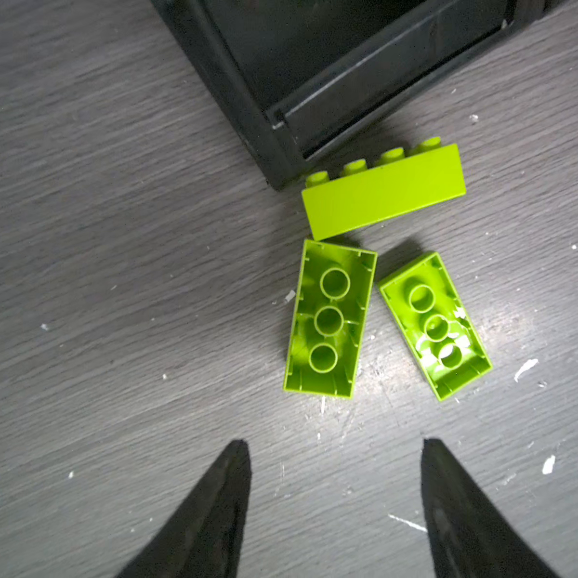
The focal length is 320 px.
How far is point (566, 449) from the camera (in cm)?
18.9
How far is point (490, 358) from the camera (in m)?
0.175
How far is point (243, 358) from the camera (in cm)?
16.3
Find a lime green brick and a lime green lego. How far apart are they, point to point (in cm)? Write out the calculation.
Lime green brick: pixel (422, 179), depth: about 12.6 cm
Lime green lego: pixel (418, 292), depth: about 15.8 cm
Offset across the image: about 4.3 cm
Depth offset = 15.8 - 12.6 = 3.2 cm
Straight-line distance = sqrt(offset across the image^2 + depth offset^2) = sqrt(4.3^2 + 3.2^2) = 5.4 cm
